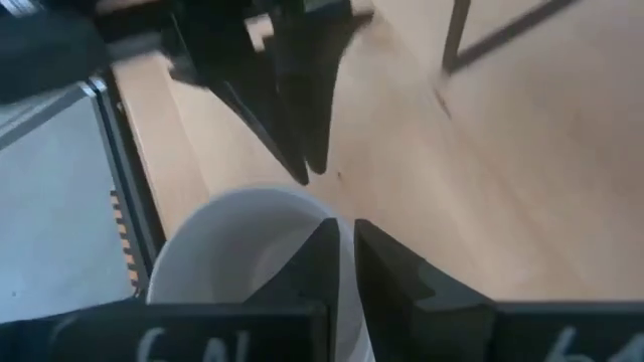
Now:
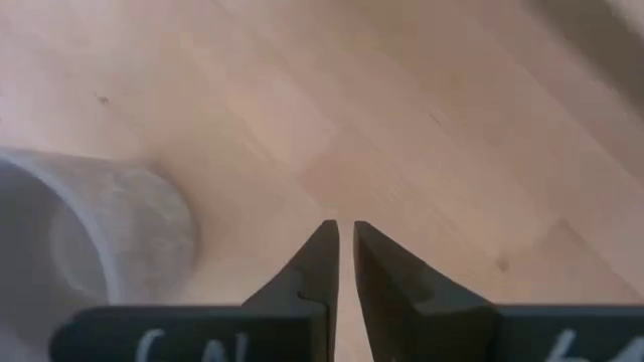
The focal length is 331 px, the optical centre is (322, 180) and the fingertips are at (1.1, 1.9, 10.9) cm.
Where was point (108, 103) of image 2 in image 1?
[341, 176]
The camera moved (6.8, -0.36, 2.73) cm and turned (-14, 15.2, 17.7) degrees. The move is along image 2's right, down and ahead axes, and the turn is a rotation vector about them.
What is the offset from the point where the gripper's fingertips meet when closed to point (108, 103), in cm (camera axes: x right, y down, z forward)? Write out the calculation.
In image 1: (341, 176)
Lens distortion: small
Corrected for the turn = (341, 176) rotated by (14, -15.2, -17.7) degrees = (237, 101)
Parallax in x = 237 - 108 = 129 px
Pixels from centre = 237 - 322 = -85 px
Depth = (focal length * move right - pixels from centre * move ahead) / parallax = (331 * 6.8 - (-85) * 2.73) / 129 = (2250.8 - (-232.05)) / 129 = 2482.85 / 129 = 19.2 cm
Right of the camera ~ -12.6 cm
Down from the camera ~ -4.5 cm
From the fingertips = (right, down, depth) - fingertips = (-12.6, -4.5, 19.2) - (1.1, 1.9, 10.9) = (-13.7, -6.4, 8.3) cm
Is that point where the fingertips would close? no
